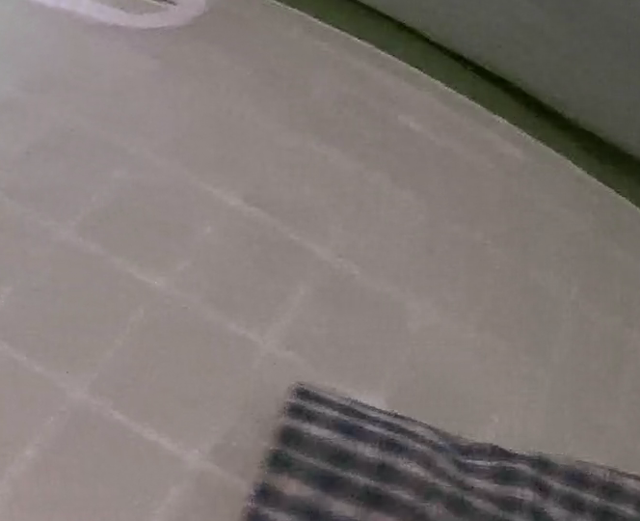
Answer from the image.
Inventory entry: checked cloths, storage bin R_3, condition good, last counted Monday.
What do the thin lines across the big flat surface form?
A grid of squares
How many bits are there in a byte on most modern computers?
Eight bits
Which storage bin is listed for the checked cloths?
The checked cloths are listed in storage bin R_3.
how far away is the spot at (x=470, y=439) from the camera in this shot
Approximately 0.215 metres.
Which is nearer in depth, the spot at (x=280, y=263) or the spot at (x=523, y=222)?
It looks like the spot at (x=280, y=263) is nearer.
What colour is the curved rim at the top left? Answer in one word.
White
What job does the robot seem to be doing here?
It may be handling or folding a cloth, though no action is clearly visible.
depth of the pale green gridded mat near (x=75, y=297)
The camera is 0.205 metres from the pale green gridded mat near (x=75, y=297).
